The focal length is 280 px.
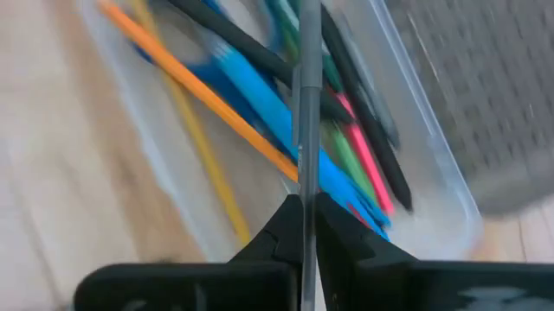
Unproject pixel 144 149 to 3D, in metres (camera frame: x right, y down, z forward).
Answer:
(-0.074, -0.004, 0.156)

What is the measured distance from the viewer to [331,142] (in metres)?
0.155

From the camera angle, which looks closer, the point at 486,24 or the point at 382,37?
the point at 382,37

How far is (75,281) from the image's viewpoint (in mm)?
150

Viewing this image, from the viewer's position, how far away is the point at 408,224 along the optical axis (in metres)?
0.178

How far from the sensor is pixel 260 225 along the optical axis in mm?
164

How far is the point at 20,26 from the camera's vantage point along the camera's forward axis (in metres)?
0.147

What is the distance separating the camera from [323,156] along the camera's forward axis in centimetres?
14.5

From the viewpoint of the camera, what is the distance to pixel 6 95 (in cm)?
14.6

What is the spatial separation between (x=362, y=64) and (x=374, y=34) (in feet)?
0.063

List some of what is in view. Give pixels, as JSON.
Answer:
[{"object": "thin grey pen", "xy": [310, 121]}]

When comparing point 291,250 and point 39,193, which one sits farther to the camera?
point 39,193

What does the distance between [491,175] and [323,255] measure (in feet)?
0.557

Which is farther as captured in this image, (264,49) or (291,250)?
(264,49)

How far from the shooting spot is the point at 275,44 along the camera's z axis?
15.1 cm

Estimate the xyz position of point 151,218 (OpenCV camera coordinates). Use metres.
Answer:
(-0.070, 0.034, 0.156)

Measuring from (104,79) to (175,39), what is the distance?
0.147 feet

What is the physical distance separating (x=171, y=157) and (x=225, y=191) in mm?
35
